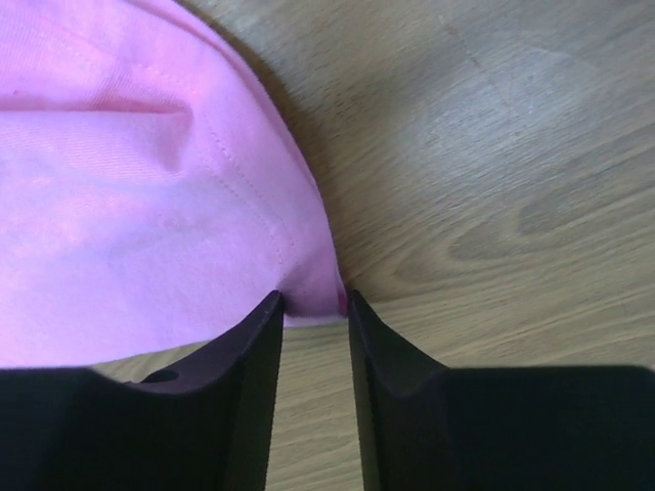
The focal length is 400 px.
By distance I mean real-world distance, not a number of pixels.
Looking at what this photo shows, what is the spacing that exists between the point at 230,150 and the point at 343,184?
0.118 feet

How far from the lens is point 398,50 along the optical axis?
10.8 cm

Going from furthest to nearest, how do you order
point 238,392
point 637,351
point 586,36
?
point 637,351 → point 586,36 → point 238,392

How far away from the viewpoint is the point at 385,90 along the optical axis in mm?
114

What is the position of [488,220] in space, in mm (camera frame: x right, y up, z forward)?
(52, 9, 132)

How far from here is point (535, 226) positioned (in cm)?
13.2

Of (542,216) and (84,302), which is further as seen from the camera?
(84,302)

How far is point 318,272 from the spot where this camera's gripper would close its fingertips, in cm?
1.4

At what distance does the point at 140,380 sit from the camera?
180 mm

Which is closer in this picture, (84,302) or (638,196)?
(638,196)

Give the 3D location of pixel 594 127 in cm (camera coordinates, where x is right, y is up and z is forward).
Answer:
(7.6, 3.5, 11.5)

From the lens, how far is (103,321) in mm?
160

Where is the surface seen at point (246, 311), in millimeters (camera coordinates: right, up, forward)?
(-32, -24, 151)

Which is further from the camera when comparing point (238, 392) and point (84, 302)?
point (84, 302)

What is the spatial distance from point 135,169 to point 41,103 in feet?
0.11

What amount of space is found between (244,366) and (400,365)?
0.03 meters

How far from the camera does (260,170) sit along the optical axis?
4.78 inches

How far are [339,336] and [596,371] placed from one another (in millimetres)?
130

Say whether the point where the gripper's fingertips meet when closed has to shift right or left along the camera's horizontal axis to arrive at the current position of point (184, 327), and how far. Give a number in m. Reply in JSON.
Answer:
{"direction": "left", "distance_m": 0.051}

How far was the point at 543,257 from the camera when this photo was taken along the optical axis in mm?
137

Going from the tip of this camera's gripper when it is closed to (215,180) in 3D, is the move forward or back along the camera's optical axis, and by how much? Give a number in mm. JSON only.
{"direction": "back", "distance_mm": 27}

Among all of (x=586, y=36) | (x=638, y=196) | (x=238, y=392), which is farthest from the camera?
(x=638, y=196)

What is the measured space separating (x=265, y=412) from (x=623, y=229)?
0.412ft

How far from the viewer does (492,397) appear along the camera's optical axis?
32mm

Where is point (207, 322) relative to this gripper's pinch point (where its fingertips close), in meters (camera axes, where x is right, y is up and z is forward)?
(-0.041, -0.009, 0.005)

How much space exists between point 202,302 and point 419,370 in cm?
9.7

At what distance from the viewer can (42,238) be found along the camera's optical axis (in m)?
0.14
